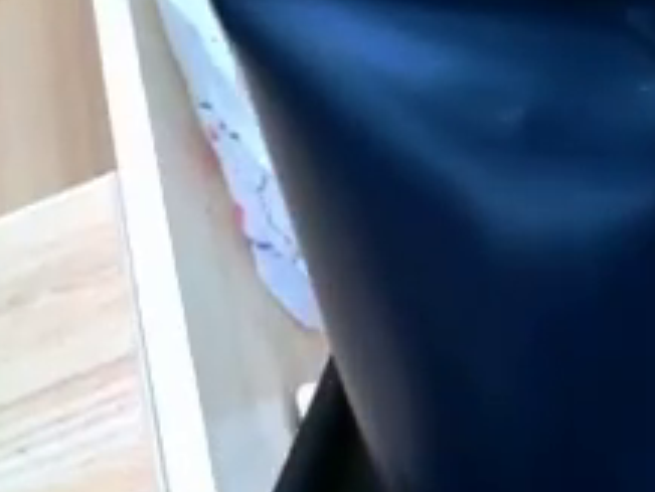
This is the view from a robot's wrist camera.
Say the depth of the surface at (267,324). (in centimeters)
around 46.3 centimeters
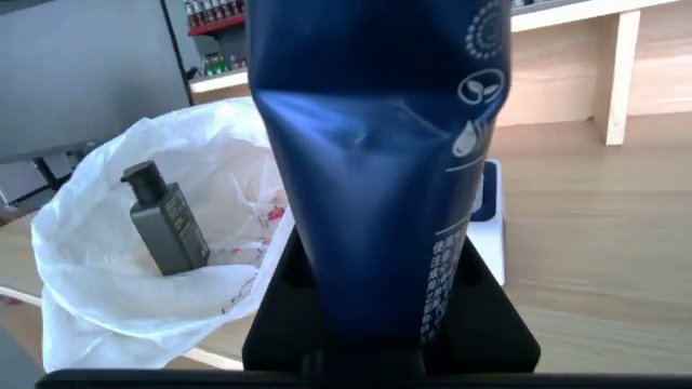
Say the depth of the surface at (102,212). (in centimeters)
around 37.6 centimeters
